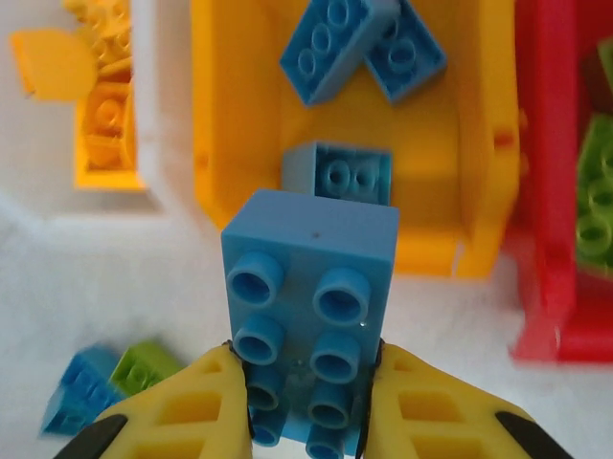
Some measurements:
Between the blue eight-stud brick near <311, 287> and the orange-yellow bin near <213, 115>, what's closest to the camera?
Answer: the blue eight-stud brick
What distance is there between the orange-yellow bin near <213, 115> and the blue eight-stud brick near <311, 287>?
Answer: About 11.0 centimetres, straight-line.
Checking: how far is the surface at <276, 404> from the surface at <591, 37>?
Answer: I get 20.9 centimetres.
